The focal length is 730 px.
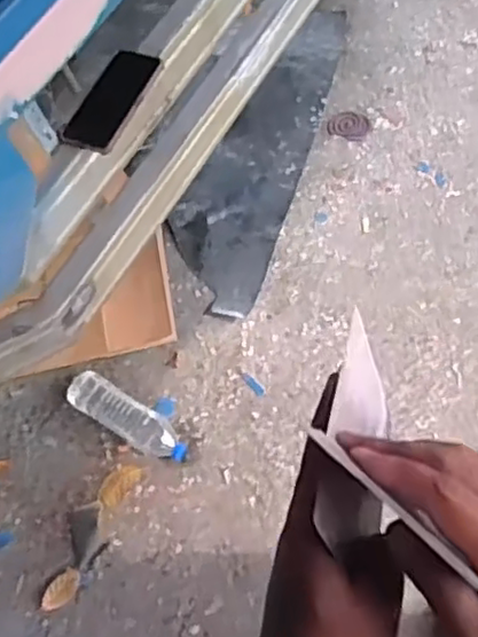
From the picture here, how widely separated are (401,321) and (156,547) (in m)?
0.685

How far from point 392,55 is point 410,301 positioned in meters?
0.741

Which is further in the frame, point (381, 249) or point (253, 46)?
point (381, 249)

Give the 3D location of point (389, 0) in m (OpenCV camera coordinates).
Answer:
(0.427, -0.905, 1.996)

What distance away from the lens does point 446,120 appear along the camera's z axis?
5.918ft

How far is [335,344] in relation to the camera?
1611 millimetres

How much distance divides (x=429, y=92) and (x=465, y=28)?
250 millimetres

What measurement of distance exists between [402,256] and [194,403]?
57.9 cm

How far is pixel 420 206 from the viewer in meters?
1.722

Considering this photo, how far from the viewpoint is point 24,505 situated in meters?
1.568

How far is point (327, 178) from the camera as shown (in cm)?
177.0

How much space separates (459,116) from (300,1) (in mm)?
635

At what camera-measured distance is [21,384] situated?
5.583ft

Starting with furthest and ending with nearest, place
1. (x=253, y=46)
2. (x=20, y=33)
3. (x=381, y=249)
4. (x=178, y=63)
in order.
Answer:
(x=381, y=249)
(x=253, y=46)
(x=178, y=63)
(x=20, y=33)

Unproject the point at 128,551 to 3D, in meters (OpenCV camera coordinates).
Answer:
(-0.211, 0.449, 1.494)

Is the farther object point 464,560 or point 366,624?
point 366,624

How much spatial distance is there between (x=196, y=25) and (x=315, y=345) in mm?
778

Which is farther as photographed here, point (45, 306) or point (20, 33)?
point (45, 306)

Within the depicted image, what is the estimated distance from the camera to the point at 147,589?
4.812 ft

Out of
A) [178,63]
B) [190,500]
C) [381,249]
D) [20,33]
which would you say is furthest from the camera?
[381,249]

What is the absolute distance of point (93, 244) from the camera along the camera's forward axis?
113.4cm

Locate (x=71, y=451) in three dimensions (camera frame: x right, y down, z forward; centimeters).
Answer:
(-34.9, 27.6, 160.2)

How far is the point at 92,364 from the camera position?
1.679 m
